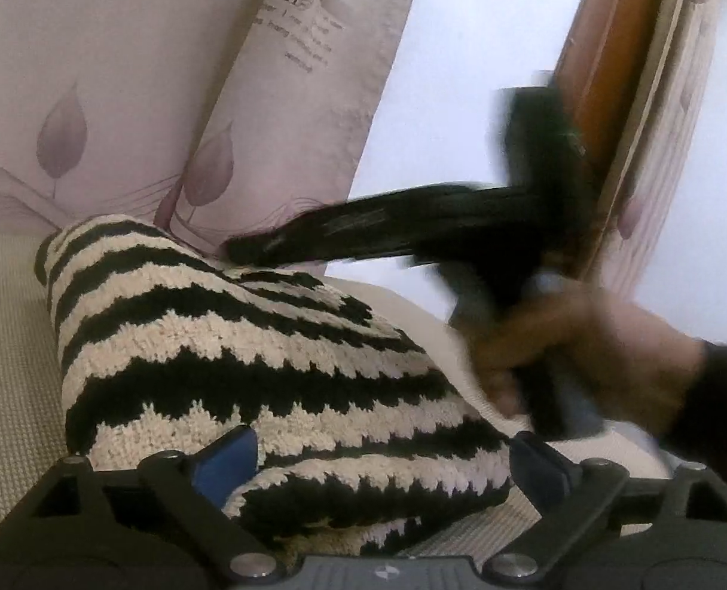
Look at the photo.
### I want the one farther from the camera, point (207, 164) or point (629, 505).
Point (207, 164), by depth.

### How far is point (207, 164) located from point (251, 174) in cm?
They're about 5.5 centimeters apart.

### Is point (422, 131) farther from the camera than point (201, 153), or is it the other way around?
It's point (422, 131).

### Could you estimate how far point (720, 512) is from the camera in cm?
Somewhere near 6.0 centimeters.

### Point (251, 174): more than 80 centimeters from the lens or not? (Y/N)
N

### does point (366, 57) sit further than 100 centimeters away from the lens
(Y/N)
N

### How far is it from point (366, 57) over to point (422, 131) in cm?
I'd say 18.0 centimeters.

